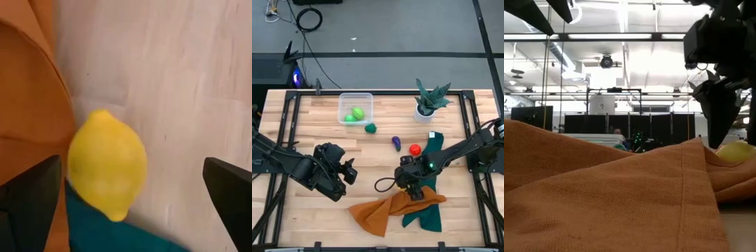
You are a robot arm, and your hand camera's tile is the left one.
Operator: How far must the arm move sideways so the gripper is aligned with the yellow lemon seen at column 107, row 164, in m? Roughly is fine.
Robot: 0.01 metres left
